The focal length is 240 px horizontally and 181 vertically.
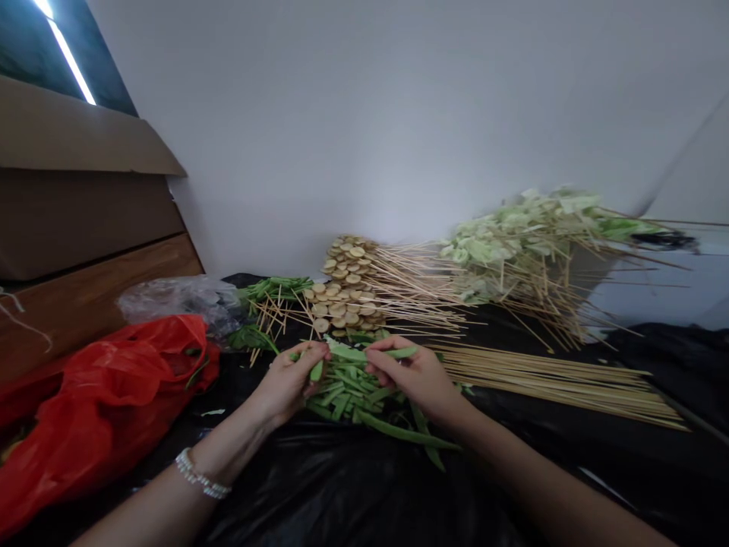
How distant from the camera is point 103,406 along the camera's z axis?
247mm

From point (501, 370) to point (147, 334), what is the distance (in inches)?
21.71

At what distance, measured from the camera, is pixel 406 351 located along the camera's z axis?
0.921 feet

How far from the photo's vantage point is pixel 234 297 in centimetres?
48.1

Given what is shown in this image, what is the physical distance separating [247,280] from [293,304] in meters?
0.225

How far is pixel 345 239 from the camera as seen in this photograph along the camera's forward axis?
0.539 m

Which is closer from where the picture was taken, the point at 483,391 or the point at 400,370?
the point at 400,370

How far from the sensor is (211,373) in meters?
0.329

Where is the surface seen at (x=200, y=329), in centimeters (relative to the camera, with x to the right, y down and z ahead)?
(-26.6, 11.9, 34.9)

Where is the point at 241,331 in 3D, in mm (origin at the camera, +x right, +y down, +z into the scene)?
(-239, 151, 429)

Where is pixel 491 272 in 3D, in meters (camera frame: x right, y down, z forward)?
(0.294, -0.001, 0.605)

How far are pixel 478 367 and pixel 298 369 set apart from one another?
30.3 centimetres

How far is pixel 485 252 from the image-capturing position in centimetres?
57.4

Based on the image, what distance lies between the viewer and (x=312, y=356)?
27.3cm

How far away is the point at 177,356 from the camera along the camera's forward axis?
31.1 cm

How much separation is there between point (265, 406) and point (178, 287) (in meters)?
0.343

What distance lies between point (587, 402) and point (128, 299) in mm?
737

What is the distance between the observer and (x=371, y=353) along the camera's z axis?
0.915ft

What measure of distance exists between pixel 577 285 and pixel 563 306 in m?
0.081
